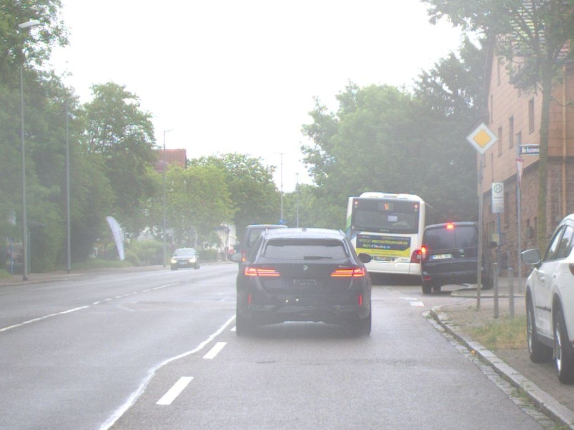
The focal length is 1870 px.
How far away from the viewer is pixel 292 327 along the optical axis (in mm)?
26150

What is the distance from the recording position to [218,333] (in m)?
24.9

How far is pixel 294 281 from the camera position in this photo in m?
25.0

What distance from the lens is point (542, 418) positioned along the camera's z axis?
14584mm

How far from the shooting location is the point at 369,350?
71.1ft

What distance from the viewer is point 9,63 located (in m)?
62.2

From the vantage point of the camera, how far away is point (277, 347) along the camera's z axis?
23012mm
